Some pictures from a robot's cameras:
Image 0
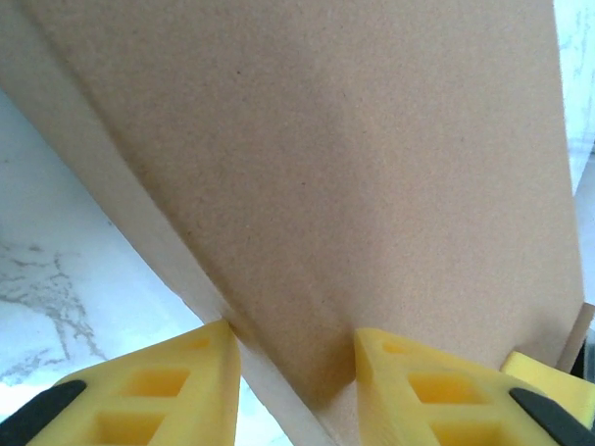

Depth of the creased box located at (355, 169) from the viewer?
9.2 cm
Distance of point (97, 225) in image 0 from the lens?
10.9 cm
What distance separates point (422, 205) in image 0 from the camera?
11.1 cm
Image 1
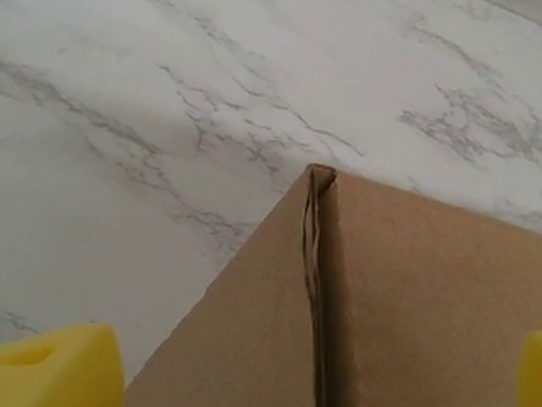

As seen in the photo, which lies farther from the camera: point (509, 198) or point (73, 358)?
point (509, 198)
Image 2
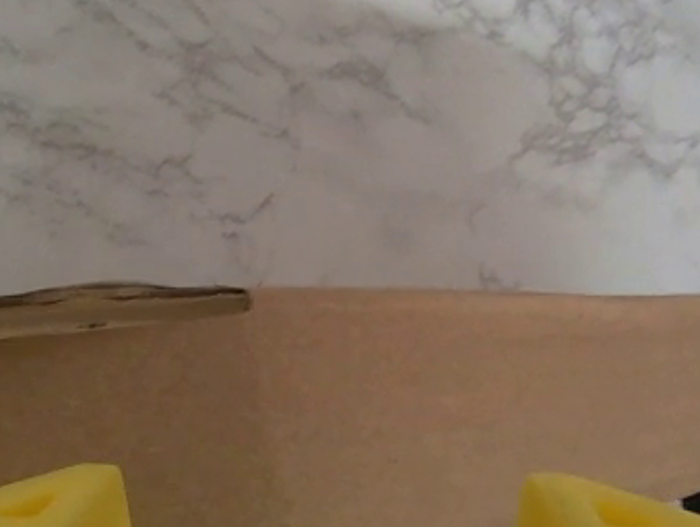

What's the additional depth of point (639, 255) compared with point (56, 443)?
37.9 cm
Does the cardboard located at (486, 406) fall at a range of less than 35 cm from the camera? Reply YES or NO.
YES
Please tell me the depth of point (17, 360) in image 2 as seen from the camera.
12.0 cm
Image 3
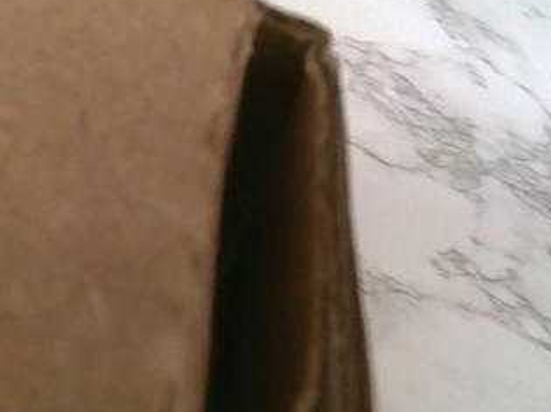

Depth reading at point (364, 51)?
27.1 cm
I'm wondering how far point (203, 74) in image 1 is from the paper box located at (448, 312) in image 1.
25.9 cm
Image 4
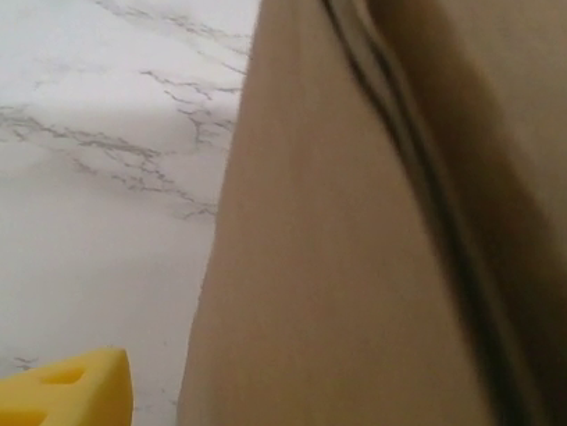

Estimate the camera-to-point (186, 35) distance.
28.5 cm
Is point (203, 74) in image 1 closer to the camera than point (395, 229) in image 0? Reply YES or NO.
NO
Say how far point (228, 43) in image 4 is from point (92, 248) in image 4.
14.2 cm
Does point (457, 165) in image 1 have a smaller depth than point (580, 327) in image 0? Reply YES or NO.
NO
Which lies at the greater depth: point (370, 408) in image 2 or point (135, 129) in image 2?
point (135, 129) in image 2
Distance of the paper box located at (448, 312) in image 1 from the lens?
11.5 cm
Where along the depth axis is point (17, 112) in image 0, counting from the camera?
9.0 cm
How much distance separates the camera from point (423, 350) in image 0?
7.7 cm
